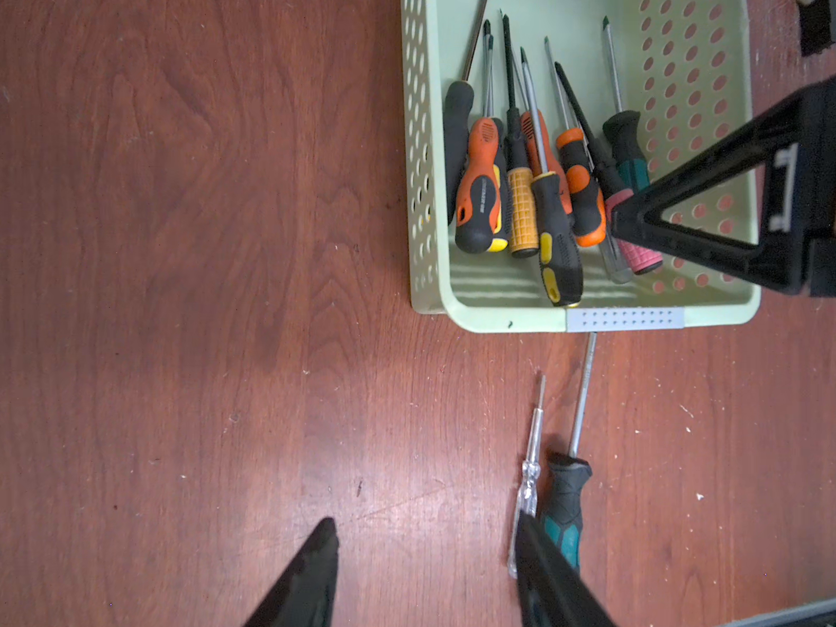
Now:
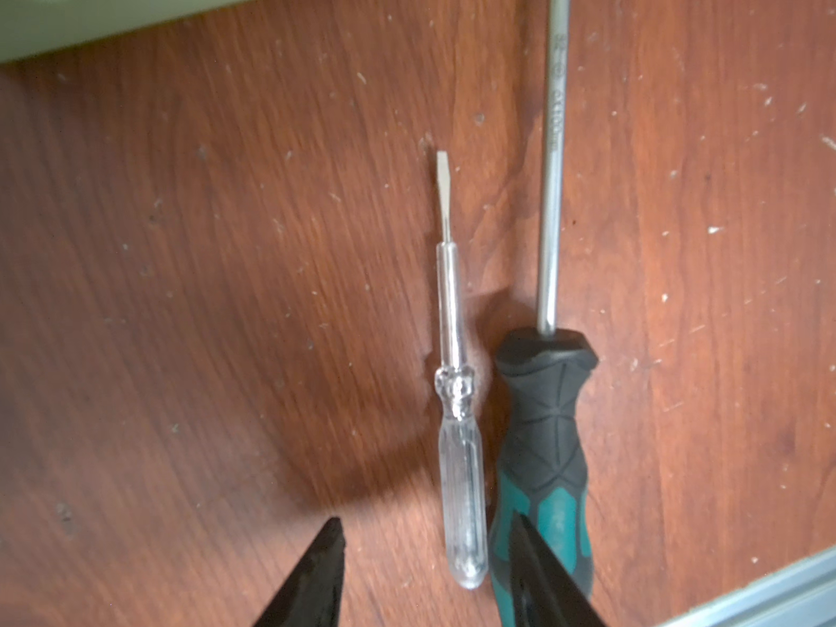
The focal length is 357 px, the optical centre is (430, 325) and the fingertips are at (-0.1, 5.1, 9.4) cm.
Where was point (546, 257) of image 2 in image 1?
[577, 423]
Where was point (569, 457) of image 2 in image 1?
[578, 513]
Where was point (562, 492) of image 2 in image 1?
[574, 527]
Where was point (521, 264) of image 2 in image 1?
[563, 424]
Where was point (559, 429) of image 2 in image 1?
[575, 499]
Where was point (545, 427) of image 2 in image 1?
[569, 497]
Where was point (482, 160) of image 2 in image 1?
[554, 379]
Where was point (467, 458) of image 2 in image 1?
[530, 505]
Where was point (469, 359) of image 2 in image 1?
[538, 460]
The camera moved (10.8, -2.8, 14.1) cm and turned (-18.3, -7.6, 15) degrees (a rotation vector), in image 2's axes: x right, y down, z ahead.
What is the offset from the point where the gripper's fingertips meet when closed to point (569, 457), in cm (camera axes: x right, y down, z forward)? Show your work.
In image 1: (578, 513)
Lens distortion: small, but non-square pixels can throw off triangulation
Depth ≈ 10.5 cm
Right of the camera ≈ 4.1 cm
Down from the camera ≈ 3.6 cm
Offset = (right, down, depth) - fingertips = (4.1, 3.6, 10.5) - (-0.1, 5.1, 9.4) = (4.2, -1.5, 1.1) cm
Between the fingers? no
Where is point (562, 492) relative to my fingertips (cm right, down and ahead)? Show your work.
In image 1: (574, 527)
Lens distortion: small, but non-square pixels can throw off triangulation
Depth ≈ 10.4 cm
Right of the camera ≈ 3.9 cm
Down from the camera ≈ 4.5 cm
Offset = (right, down, depth) - fingertips = (3.9, 4.5, 10.4) - (-0.1, 5.1, 9.4) = (4.0, -0.6, 1.0) cm
Between the fingers? maybe
